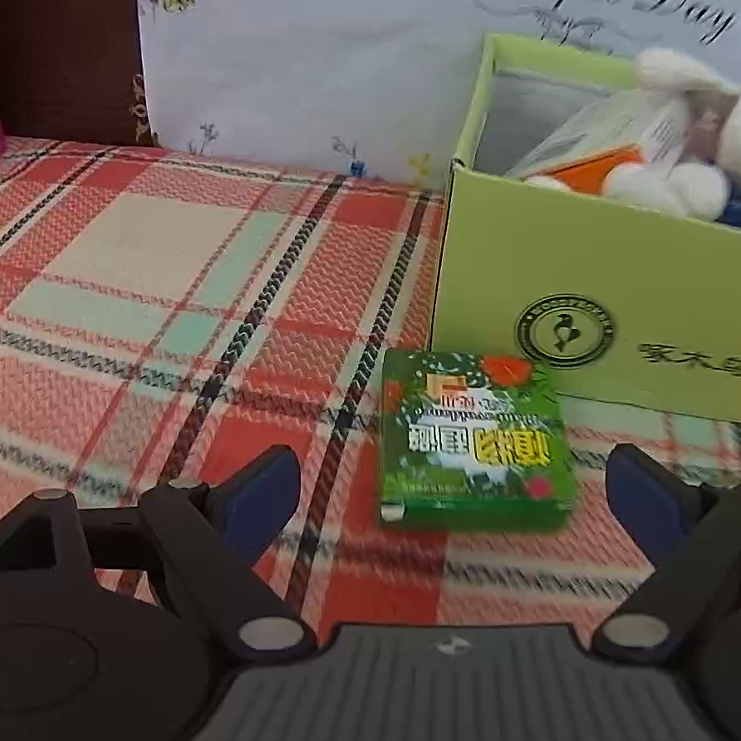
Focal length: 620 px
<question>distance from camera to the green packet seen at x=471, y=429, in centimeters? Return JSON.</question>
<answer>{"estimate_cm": 19.5}</answer>
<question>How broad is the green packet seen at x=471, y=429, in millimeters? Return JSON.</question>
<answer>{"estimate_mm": 60}</answer>
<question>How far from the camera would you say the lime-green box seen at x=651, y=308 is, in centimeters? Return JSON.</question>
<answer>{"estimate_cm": 20.3}</answer>
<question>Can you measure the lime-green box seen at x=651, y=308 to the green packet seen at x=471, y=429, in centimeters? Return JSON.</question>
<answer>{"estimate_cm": 7.3}</answer>
